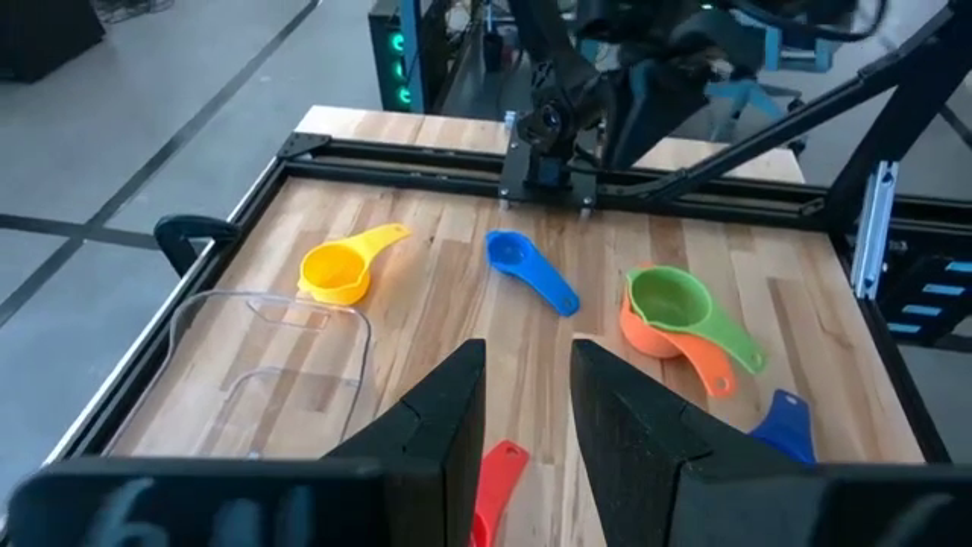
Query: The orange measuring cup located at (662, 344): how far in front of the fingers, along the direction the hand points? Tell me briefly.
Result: Looks like 13.0 in.
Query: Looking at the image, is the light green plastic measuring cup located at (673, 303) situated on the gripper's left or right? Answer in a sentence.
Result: I'd say right.
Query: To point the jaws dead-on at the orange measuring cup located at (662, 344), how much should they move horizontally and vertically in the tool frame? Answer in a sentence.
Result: To line the gripper up with the orange measuring cup located at (662, 344) in its own frame, it should move 6.2 in to the right and 6.6 in down.
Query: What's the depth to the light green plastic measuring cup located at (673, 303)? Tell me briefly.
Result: Somewhere near 20.4 in.
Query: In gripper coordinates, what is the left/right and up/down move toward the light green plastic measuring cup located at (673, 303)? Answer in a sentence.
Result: Shift 7.2 in to the right and 5.8 in down.
